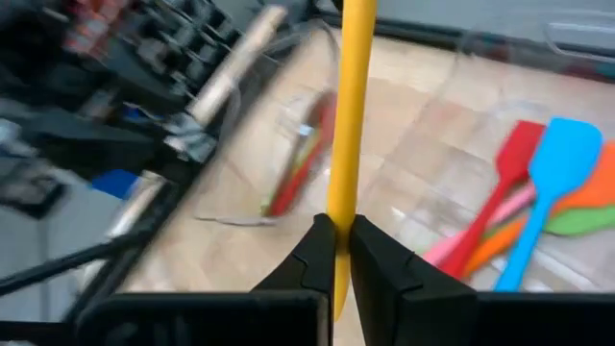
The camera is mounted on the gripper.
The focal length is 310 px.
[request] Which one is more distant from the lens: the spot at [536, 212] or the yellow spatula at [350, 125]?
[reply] the spot at [536, 212]
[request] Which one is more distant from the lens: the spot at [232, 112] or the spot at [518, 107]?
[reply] the spot at [232, 112]
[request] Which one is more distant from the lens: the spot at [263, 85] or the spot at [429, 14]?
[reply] the spot at [263, 85]
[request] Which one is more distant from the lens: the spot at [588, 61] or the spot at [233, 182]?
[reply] the spot at [233, 182]
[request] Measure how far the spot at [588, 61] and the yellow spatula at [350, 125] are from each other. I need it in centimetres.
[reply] ~32.9 cm
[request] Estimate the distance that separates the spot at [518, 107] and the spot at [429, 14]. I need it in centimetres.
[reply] ~18.8 cm
